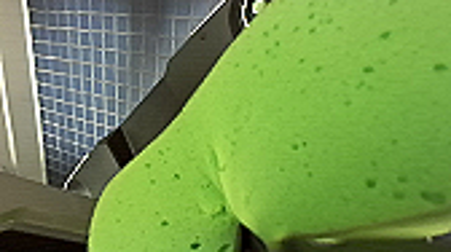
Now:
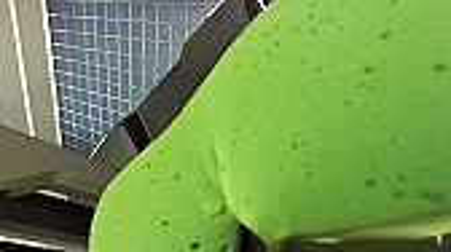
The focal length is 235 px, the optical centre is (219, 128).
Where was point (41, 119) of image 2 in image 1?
[23, 134]
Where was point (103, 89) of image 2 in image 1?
[89, 103]
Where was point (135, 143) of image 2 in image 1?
[119, 162]
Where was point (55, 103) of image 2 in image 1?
[37, 116]
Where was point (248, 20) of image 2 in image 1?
[232, 37]
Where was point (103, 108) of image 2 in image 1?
[89, 121]
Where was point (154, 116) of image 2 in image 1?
[138, 131]
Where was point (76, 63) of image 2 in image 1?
[60, 75]
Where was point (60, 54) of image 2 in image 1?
[43, 67]
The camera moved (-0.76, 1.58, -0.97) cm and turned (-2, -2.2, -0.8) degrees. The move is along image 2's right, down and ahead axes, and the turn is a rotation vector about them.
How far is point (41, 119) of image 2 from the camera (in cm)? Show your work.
Same point in image 1: (23, 134)
Lens distortion: small
Without the rotation = (23, 134) rotated by (2, 2.2, 0.8) degrees = (38, 123)
Shift in y = 123 - 119 = 4 px, too small to triangulate
Depth by eye ≈ 100.1 cm
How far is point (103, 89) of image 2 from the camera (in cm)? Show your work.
Same point in image 1: (89, 103)
Lens distortion: small
Without the rotation = (89, 103) rotated by (2, 2.2, 0.8) degrees = (100, 94)
Shift in y = 94 - 89 = 5 px, too small to triangulate
Depth by eye ≈ 86.0 cm
